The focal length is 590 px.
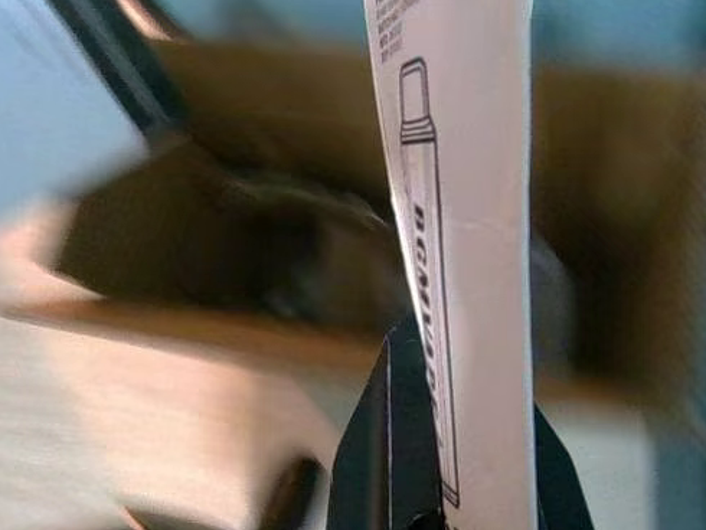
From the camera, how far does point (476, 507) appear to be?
0.062 m

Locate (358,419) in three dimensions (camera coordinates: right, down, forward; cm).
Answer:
(0.1, 2.1, 8.0)

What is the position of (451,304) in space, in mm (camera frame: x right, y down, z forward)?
(10, 4, 61)

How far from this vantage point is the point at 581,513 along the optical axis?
2.63 inches

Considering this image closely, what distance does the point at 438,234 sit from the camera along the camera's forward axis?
62 mm

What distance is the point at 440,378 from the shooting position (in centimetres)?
6.4

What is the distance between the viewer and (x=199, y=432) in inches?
30.76

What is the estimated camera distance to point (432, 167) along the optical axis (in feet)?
0.201

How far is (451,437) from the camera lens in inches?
2.52

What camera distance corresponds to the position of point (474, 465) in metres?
0.061

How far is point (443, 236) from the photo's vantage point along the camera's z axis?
61 mm

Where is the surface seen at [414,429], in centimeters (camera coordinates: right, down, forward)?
(0.8, 2.2, 7.6)
